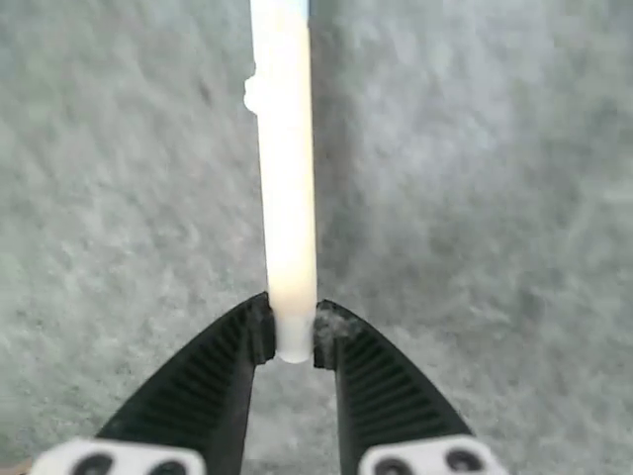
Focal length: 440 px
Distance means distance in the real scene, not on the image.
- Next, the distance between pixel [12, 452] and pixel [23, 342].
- Roughly 4.8 cm.
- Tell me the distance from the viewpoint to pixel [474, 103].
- Roughly 12.2 cm.
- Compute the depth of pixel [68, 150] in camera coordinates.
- Roughly 12.3 cm.
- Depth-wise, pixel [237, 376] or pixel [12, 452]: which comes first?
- I'd say pixel [237, 376].
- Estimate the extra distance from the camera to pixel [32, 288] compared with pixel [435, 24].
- Estimated 2.1 cm.
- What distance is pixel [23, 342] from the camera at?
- Close to 14.2 cm.
